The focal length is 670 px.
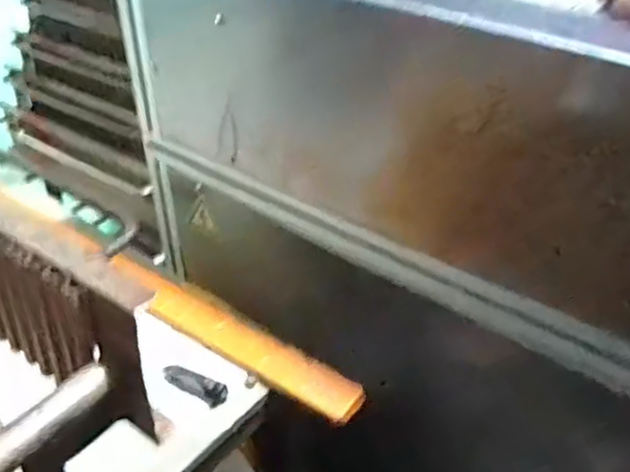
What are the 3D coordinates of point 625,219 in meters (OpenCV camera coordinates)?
(0.171, -0.009, 0.367)

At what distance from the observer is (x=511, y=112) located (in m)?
0.408

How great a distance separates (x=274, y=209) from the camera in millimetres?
552

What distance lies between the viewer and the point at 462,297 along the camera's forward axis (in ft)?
1.523

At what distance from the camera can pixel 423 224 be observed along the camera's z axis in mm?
473

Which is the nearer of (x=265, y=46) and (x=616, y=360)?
(x=616, y=360)

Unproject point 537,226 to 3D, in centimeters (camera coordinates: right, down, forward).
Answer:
(13.8, -0.6, 41.4)

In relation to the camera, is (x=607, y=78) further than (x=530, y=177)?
No

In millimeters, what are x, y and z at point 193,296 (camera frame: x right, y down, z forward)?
(-99, 50, 545)

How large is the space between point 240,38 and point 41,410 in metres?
0.325

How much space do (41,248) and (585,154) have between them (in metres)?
0.287

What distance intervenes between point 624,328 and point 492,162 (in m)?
0.128

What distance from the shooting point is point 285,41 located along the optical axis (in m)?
0.489

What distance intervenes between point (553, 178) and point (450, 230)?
86mm

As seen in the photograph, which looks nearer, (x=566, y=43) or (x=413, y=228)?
(x=566, y=43)

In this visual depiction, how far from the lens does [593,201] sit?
37.8 centimetres

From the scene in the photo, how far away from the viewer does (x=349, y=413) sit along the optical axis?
1.495ft

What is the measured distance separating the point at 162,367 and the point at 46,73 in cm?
64.2

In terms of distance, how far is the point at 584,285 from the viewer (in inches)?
15.85

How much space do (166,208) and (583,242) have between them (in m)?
0.409

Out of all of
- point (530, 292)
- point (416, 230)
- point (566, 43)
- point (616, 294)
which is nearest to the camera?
point (566, 43)

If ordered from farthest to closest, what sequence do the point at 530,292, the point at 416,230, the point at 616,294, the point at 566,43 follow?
1. the point at 416,230
2. the point at 530,292
3. the point at 616,294
4. the point at 566,43

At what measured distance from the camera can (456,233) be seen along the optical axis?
458 millimetres
